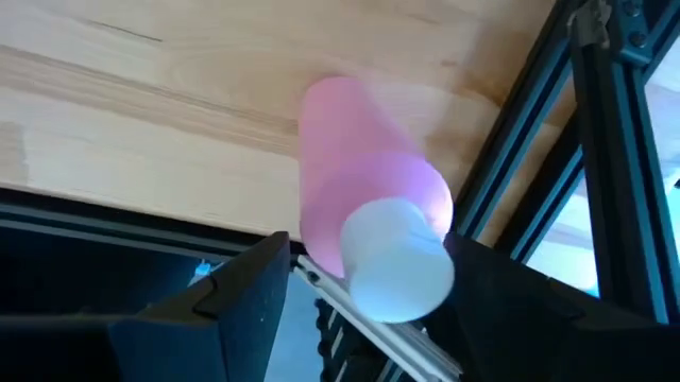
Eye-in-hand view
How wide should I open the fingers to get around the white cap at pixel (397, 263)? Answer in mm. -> 25mm.
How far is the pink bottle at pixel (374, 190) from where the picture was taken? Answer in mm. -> 102mm.
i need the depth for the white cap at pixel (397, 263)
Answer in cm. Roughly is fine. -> 8cm.
